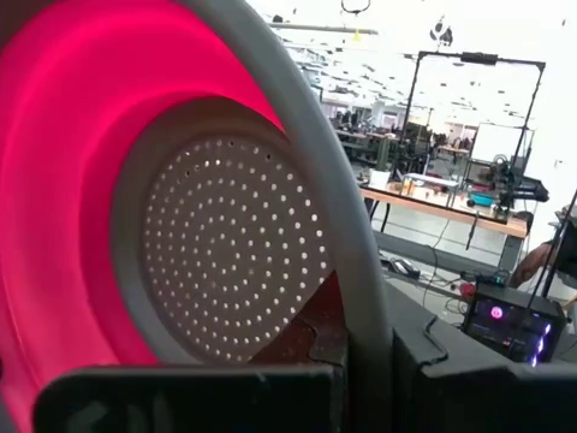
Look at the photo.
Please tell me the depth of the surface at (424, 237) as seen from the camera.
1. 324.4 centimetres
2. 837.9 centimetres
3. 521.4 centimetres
1
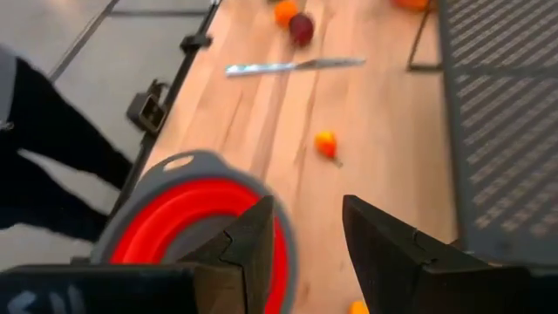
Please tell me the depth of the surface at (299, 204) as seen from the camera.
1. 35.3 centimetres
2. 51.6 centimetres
1
